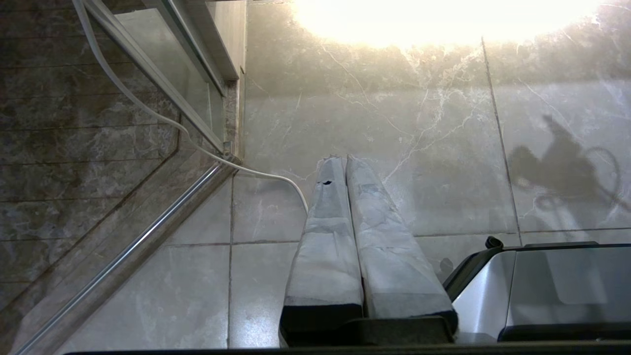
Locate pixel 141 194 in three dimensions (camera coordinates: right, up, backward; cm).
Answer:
(-34.4, -2.6, -63.2)

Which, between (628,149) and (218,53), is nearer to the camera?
(218,53)

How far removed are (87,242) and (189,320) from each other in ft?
0.810

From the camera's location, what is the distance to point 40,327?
56.8 centimetres

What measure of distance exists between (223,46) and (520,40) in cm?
66.3

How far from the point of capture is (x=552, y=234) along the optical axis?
0.632 m

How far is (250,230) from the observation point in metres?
0.633

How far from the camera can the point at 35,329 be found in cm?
56.7

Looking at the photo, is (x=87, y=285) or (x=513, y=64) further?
(x=513, y=64)

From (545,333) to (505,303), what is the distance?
0.054m

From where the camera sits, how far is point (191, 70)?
515mm

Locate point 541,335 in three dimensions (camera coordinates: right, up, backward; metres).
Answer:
(0.262, -0.178, -0.366)

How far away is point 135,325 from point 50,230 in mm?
251

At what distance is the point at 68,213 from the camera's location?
2.039 feet

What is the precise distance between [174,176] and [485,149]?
645mm

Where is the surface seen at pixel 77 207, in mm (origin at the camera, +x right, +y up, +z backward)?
(-467, -53, -625)

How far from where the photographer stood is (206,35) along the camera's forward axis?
535 millimetres

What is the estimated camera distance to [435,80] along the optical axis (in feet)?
2.329

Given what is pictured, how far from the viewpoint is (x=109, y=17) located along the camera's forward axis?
0.290 metres

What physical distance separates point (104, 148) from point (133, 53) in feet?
1.366

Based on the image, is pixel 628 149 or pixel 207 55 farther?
pixel 628 149
